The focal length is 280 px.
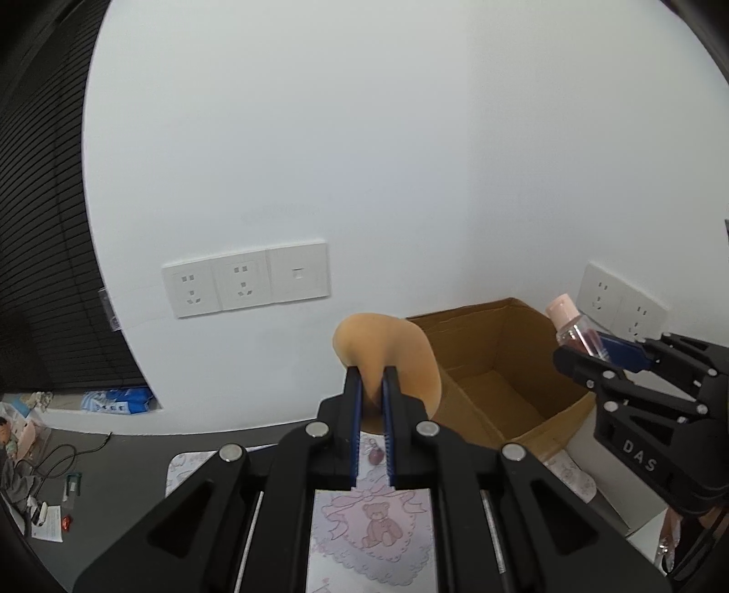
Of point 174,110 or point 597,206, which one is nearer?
point 174,110

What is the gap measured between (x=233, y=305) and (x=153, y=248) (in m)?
0.153

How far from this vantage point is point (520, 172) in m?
0.426

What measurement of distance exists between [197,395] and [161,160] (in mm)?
405

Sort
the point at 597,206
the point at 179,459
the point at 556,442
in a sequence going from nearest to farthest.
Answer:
1. the point at 597,206
2. the point at 556,442
3. the point at 179,459

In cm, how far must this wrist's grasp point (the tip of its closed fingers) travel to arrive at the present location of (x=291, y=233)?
29.1

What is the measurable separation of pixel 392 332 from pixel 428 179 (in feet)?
1.096

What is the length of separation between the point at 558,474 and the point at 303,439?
0.569 m

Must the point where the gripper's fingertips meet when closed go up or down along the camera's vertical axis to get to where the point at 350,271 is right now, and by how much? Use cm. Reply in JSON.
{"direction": "up", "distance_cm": 8.0}

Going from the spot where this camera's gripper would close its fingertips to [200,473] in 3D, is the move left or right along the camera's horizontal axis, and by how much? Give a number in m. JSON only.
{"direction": "left", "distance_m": 0.043}

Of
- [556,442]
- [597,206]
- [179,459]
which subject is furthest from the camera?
[179,459]

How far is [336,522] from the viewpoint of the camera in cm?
34.4

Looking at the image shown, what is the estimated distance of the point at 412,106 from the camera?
1.080ft

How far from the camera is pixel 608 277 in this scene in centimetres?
32.0

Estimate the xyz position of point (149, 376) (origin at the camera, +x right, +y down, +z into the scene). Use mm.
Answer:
(-408, 138, 381)

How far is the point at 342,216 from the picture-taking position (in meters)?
0.379

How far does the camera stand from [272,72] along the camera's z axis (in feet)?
0.829

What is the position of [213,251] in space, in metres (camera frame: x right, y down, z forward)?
(-0.220, -0.070, 0.340)

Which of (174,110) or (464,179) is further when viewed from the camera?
(464,179)

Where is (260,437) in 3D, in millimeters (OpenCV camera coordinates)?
(-225, 274, 488)

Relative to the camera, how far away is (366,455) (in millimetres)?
465

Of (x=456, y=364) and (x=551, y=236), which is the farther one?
(x=456, y=364)

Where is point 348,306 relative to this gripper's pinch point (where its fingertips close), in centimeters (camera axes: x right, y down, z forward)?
(-3.7, -2.7, 31.7)

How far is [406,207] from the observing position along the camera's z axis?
402mm

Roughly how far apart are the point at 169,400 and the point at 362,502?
0.405 m

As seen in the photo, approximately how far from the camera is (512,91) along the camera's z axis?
0.347 meters

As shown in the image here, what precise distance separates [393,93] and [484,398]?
1.984 ft
